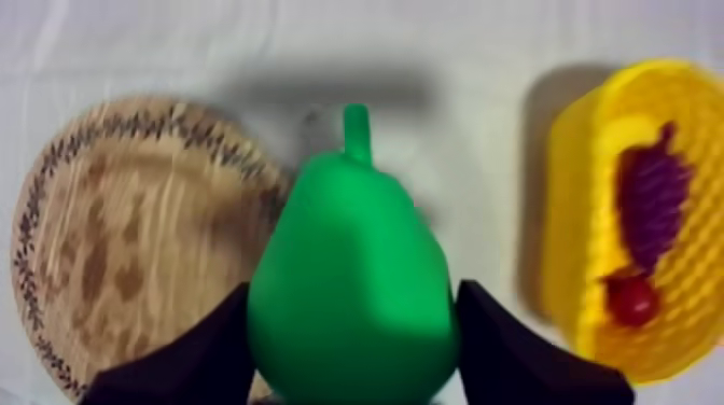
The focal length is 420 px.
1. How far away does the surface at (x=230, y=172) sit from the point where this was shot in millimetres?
291
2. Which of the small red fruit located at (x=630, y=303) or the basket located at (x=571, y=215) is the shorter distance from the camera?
basket
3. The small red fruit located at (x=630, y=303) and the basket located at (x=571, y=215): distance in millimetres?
127
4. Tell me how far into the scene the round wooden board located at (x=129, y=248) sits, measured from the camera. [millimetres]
296
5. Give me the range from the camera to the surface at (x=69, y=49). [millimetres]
281
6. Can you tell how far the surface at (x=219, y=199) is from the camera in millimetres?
294
